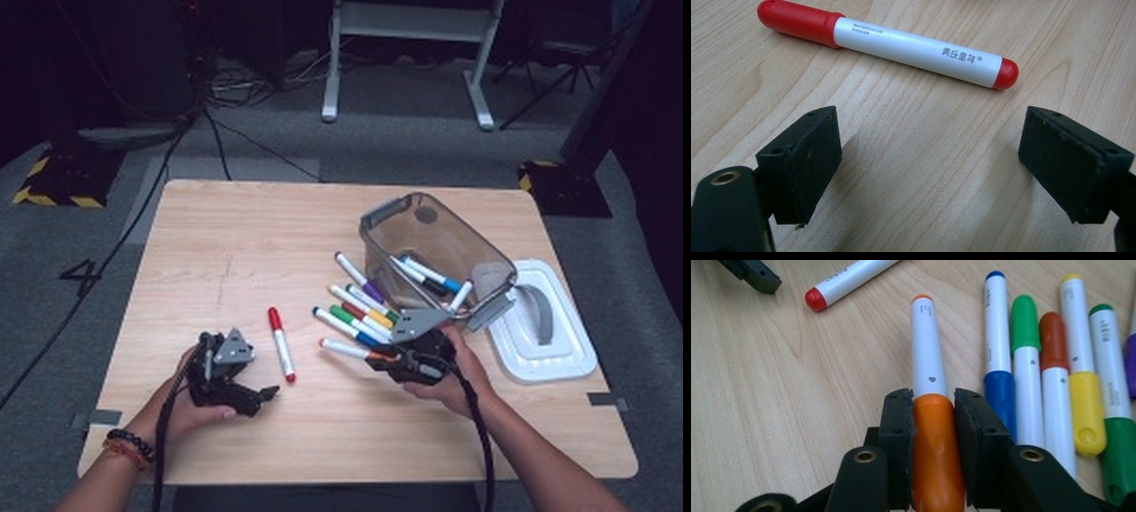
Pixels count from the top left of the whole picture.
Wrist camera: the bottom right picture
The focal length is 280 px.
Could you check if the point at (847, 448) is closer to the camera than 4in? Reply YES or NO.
NO.

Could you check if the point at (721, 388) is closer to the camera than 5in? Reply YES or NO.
NO.

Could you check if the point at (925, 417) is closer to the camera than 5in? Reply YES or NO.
YES.

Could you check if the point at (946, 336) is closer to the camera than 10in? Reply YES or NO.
YES.

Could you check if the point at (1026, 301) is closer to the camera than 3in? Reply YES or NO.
NO.

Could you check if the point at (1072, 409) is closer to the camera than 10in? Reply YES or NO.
YES.

